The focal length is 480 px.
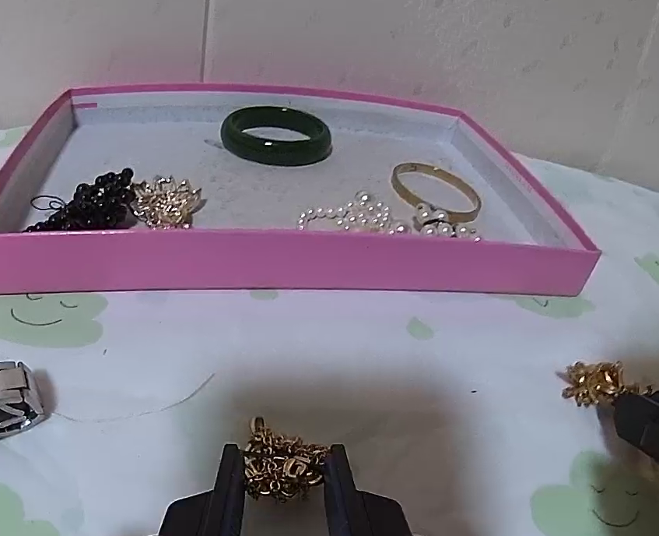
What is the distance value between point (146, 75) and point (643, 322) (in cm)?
36.3

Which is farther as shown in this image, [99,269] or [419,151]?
[419,151]

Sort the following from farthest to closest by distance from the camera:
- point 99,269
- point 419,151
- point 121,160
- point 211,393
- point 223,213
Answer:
1. point 419,151
2. point 121,160
3. point 223,213
4. point 99,269
5. point 211,393

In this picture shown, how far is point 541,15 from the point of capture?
0.334 m

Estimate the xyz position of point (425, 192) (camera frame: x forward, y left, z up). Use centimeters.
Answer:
(29.1, -5.9, 4.7)

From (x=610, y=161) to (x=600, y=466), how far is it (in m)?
0.391

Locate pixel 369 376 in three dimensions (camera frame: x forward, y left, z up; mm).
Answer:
(168, -15, -38)

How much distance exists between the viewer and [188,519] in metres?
0.079

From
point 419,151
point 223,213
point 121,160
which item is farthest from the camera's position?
point 419,151

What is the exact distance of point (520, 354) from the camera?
0.192m

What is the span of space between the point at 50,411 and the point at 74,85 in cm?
26.8

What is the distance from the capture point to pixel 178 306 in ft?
0.583

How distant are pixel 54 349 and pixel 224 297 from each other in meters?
0.069

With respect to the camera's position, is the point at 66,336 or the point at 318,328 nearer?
the point at 66,336

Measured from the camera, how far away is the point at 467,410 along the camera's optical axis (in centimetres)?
16.3

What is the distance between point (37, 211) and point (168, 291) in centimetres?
9.8

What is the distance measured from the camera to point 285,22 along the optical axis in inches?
12.34

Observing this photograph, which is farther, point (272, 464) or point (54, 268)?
point (54, 268)

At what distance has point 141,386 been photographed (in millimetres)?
145

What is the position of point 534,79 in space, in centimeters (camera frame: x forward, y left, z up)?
(37.0, -17.9, 16.9)

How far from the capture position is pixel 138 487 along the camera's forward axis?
0.117 m

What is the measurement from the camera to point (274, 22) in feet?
1.021

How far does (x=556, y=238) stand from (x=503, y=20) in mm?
198
